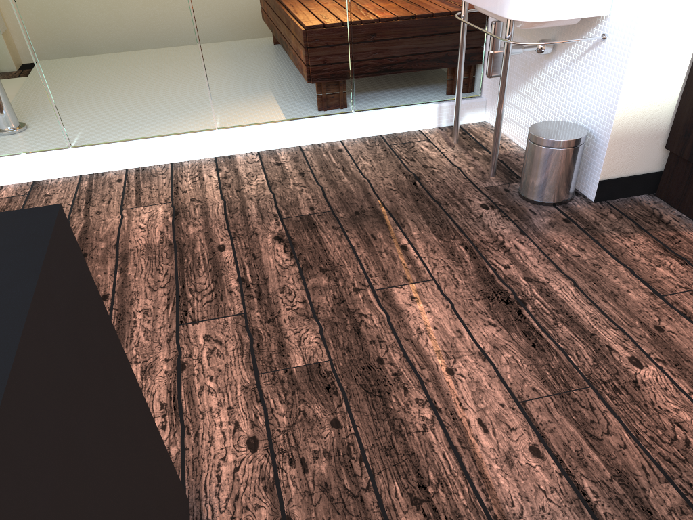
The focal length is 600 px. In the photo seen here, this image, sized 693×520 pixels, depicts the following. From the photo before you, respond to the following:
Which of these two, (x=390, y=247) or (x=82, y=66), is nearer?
(x=390, y=247)

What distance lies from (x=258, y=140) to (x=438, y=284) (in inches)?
56.1

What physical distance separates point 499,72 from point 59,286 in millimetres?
2177

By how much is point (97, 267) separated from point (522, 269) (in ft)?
4.96

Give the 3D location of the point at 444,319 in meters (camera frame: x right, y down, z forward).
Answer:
(0.30, 0.11, 1.84)

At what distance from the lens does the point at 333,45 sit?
2.82 metres

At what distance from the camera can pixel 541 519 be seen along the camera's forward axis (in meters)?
1.29

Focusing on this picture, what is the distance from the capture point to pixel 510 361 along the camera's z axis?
168 cm

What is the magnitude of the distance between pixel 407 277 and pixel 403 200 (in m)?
0.57

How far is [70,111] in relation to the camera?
271 cm

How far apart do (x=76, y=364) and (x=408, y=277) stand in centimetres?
140

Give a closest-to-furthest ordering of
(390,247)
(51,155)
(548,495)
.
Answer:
1. (548,495)
2. (390,247)
3. (51,155)

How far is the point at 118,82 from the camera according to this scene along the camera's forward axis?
2690 millimetres

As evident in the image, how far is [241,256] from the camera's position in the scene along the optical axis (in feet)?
7.21

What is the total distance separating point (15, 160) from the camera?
2.76m

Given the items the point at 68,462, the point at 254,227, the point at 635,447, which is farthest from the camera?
the point at 254,227

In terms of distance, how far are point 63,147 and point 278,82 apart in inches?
41.3

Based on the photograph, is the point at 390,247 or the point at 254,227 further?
the point at 254,227

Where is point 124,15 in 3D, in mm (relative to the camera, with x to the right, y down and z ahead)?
(-942, -1138, 2541)

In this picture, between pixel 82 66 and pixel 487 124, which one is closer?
pixel 82 66

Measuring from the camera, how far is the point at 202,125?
2895 mm

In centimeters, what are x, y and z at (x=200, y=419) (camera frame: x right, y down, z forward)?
(-38, 35, 156)

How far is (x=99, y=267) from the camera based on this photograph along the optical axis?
2.18 metres
